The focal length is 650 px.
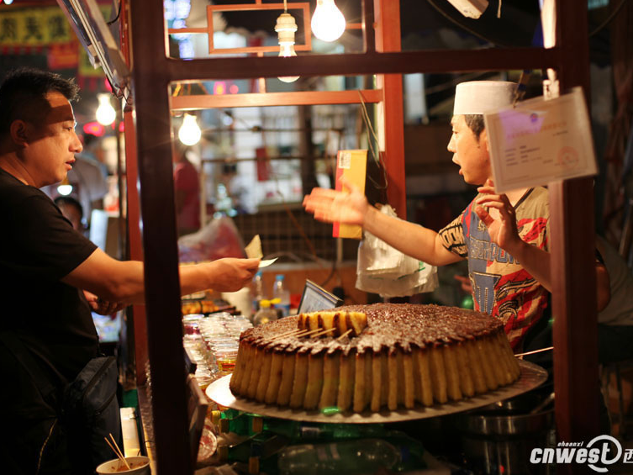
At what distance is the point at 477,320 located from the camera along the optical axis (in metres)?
2.13

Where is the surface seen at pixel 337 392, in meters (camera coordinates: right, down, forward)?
(0.06, 0.43, 1.79)

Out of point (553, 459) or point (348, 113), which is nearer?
point (553, 459)

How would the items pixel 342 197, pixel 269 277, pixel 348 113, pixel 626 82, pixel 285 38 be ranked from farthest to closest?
pixel 348 113
pixel 269 277
pixel 626 82
pixel 285 38
pixel 342 197

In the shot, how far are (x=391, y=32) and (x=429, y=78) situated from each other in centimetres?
710

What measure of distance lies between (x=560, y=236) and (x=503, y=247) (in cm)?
39

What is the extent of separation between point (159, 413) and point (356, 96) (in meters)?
2.64

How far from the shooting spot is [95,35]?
2146 mm

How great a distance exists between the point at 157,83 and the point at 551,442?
4.97 ft

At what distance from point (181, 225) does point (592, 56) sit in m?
5.60

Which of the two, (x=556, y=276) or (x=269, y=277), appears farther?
(x=269, y=277)

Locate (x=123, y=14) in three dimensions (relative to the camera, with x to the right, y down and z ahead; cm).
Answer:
(-97, -112, 323)

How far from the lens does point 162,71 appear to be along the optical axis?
160 cm

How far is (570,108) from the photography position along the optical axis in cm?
157

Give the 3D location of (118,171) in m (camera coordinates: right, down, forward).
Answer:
(-1.81, -0.60, 5.93)

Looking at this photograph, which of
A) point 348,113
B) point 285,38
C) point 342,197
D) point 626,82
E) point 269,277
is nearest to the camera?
point 342,197

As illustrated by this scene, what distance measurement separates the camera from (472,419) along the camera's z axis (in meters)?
1.85

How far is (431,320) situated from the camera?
2181 mm

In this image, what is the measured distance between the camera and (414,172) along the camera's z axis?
30.4 feet

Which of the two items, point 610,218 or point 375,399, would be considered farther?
point 610,218

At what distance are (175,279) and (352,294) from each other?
4.77m

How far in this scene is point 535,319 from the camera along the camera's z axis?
263 centimetres

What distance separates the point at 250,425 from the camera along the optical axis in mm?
2192
